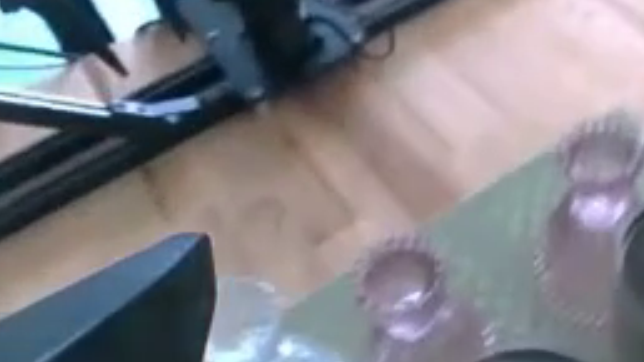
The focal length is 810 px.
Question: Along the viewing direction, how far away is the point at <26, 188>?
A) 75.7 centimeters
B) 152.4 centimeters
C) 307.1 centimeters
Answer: A)

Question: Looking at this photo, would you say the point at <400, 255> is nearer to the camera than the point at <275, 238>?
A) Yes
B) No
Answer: A)

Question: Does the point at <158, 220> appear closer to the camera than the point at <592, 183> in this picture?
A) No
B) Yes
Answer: A)

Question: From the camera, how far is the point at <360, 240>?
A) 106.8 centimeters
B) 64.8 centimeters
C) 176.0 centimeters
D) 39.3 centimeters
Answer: B)

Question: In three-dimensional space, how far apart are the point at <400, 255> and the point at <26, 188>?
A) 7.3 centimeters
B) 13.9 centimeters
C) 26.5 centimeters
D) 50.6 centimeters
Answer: D)

